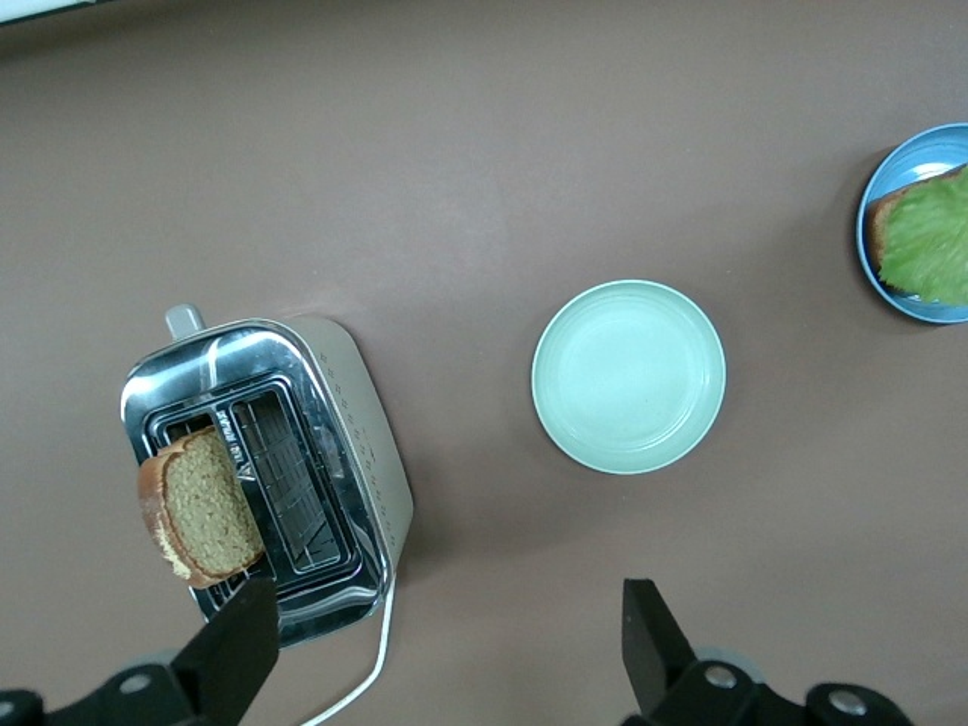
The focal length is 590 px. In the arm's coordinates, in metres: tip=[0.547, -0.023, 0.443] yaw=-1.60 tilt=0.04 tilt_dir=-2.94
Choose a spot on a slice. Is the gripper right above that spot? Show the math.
Slice: pixel (197, 513)
Going straight down, the gripper lands at: (475, 375)
Error right in the image ~ -0.194 m
Error up in the image ~ -0.067 m
Image right, in the arm's axes = (cos(yaw), sin(yaw)) = (cos(-1.60), sin(-1.60)) = (-0.029, -1.000)
Image up, in the arm's axes = (-sin(yaw), cos(yaw)) = (1.000, -0.029)
Move = error right * image right + error up * image up = -0.194 * (-0.029, -1.000) + (-0.067) * (1.000, -0.029) = (-0.061, 0.196) m
New position = tip + move = (0.547, -0.023) + (-0.061, 0.196) = (0.486, 0.173) m
Length of the move = sqrt((-0.061)**2 + 0.196**2) = 0.205 m
Lined up (within 0.02 m)? 0.205 >= 0.02, so no
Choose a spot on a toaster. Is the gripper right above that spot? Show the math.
Toaster: pixel (288, 392)
Going straight down, the gripper lands at: (475, 375)
Error right in the image ~ -0.134 m
Error up in the image ~ 0.014 m (measured in the arm's xy plane; from this camera angle, the point appears below the landing spot)
Image right, in the arm's axes = (cos(yaw), sin(yaw)) = (cos(-1.60), sin(-1.60)) = (-0.029, -1.000)
Image up, in the arm's axes = (-sin(yaw), cos(yaw)) = (1.000, -0.029)
Move = error right * image right + error up * image up = -0.134 * (-0.029, -1.000) + 0.014 * (1.000, -0.029) = (0.018, 0.134) m
New position = tip + move = (0.547, -0.023) + (0.018, 0.134) = (0.565, 0.111) m
Length of the move = sqrt(0.018**2 + 0.134**2) = 0.135 m
Lined up (within 0.02 m)? 0.135 >= 0.02, so no
